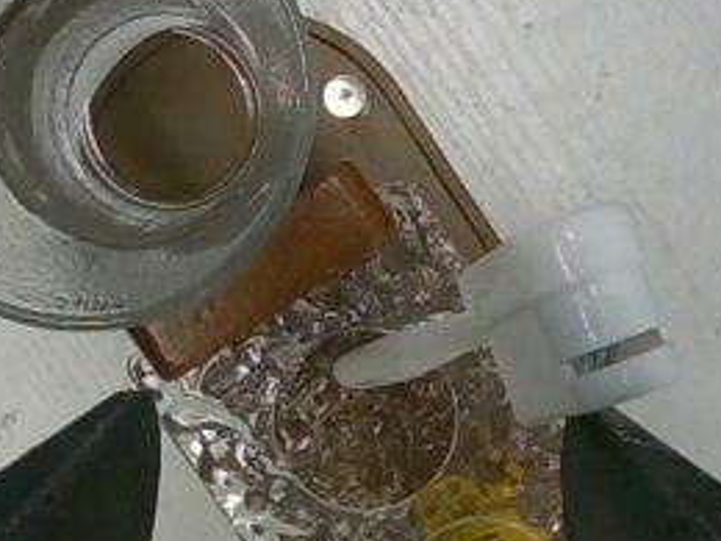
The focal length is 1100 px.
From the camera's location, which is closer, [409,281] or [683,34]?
[409,281]

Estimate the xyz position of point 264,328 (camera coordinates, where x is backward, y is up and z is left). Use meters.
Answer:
(-0.235, -0.013, 0.020)

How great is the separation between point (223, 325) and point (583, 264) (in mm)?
123

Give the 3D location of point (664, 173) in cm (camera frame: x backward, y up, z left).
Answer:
(-32.7, 2.9, -9.1)

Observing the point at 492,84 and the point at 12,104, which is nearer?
the point at 12,104

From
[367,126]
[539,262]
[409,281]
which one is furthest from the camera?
[367,126]

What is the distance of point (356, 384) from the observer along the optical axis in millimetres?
229

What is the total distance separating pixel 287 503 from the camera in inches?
9.49

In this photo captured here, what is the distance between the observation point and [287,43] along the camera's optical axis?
0.642 ft

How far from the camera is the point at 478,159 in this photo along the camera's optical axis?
32.7cm

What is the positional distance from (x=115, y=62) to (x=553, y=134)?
128mm

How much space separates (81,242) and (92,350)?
4.18 inches

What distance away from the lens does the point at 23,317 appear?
0.638 feet

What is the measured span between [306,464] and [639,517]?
0.458 ft

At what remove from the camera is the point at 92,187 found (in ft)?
0.91

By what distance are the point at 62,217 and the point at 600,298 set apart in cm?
15.6

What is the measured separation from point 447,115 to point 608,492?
8.49 inches

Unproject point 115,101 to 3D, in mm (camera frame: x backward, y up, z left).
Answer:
(-297, 46, 66)

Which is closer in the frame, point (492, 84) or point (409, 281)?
point (409, 281)

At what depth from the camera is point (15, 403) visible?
1.099 ft

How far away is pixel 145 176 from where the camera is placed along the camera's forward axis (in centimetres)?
29.8

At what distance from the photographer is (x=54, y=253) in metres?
0.22

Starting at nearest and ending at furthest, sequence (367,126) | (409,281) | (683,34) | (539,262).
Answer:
(539,262) → (409,281) → (367,126) → (683,34)
